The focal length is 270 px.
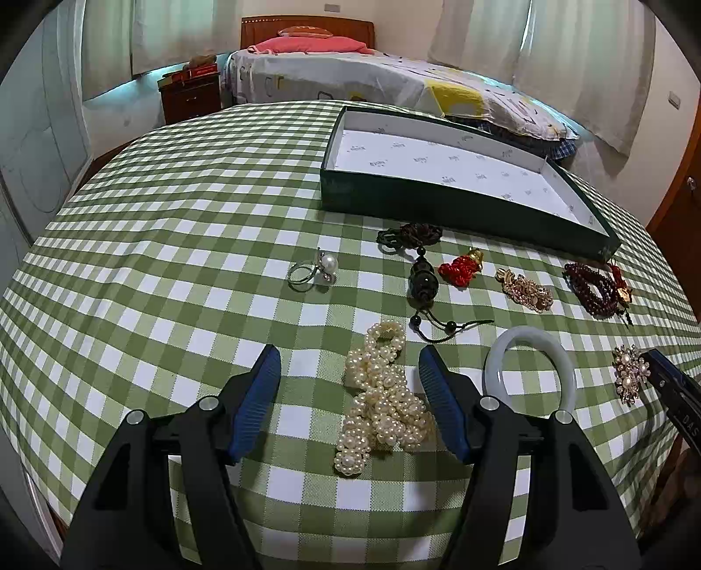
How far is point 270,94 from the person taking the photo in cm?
105.0

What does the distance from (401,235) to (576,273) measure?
16.5 cm

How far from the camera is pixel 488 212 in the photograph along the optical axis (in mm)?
186

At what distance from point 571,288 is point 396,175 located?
0.197 meters

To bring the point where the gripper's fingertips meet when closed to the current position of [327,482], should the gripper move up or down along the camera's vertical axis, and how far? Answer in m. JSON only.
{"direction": "down", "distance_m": 0.047}

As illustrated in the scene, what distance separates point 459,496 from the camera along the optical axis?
85 millimetres

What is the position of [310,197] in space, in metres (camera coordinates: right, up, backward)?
(-0.033, 0.069, -0.212)

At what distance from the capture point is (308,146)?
0.927 ft

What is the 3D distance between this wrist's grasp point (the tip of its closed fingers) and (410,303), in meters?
0.047

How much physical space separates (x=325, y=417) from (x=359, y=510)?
0.046 m

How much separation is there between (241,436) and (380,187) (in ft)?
0.553

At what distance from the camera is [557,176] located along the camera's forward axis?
0.967ft

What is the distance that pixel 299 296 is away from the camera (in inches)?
5.87

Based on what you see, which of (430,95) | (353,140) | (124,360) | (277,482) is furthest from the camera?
(430,95)

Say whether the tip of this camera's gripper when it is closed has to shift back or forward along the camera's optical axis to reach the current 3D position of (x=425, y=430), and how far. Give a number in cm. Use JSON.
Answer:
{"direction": "back", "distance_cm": 2.6}

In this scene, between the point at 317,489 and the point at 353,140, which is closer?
the point at 317,489

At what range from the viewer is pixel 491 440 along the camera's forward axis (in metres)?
0.056

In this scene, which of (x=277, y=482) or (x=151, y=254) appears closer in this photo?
(x=277, y=482)

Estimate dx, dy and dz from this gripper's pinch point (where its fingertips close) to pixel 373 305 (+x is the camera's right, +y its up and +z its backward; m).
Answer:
(0.013, 0.022, -0.018)

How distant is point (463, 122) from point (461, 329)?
658 mm

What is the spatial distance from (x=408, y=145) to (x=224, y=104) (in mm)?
2229

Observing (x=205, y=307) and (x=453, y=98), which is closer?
(x=205, y=307)

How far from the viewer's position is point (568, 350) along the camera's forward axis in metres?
0.137

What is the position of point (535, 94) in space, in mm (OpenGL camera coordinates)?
(1188, 1211, -1097)

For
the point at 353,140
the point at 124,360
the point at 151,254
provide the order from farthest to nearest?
1. the point at 353,140
2. the point at 151,254
3. the point at 124,360

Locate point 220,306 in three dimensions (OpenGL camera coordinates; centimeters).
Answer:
(-7.3, -1.3, -13.9)

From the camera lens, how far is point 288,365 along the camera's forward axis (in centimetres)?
12.2
